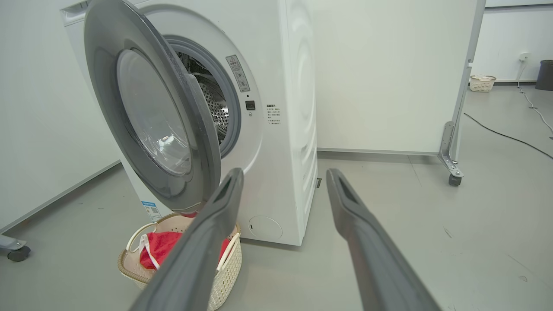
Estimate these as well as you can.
- Relative to the point at x=241, y=149, how far back does the point at x=53, y=100 sit?
A) 10.8 cm
B) 5.6 cm
C) 20.8 cm
D) 40.3 cm
- D
- What's farther from the viewpoint: the point at x=103, y=91 or the point at x=113, y=239?
A) the point at x=103, y=91
B) the point at x=113, y=239
- B
- distance from camera to the point at x=119, y=227?
A) 59.3 cm
B) 118.6 cm
C) 41.9 cm
D) 83.9 cm
- D
- Compute the depth of the point at x=148, y=266 in camera coordinates.
A) 55.5 cm
B) 30.0 cm
- A
- Report the depth value at the point at x=139, y=249.
A) 243.6 cm
B) 116.5 cm
C) 509.5 cm
D) 55.7 cm
- D
